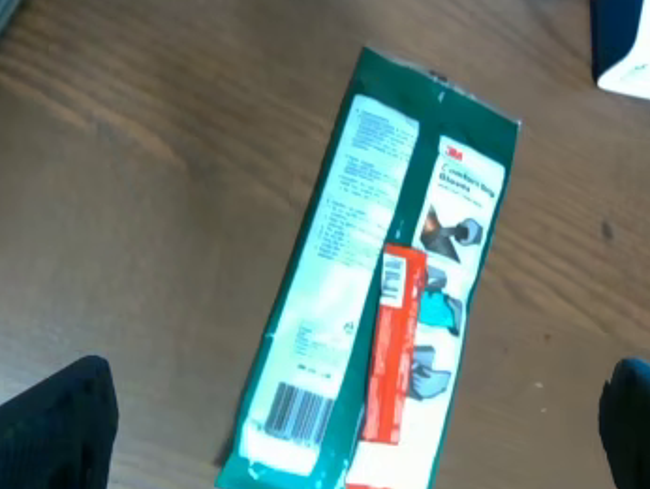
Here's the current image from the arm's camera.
Looking through the gripper camera, what's the vertical distance between the gripper's aim line and the white barcode label @ (301, 409)? Round it.
Answer: Looks like 22 cm down.
Tell me whether the white barcode label @ (301, 409) is left or right of the end effector.
Answer: Left, no doubt.
what sideways move puts the gripper in line with the green pack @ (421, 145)? Round it.
Answer: Roughly 5 cm right for the green pack.
gripper pushed 10 cm where it points... still short of the white barcode label @ (301, 409)?
Answer: Yes
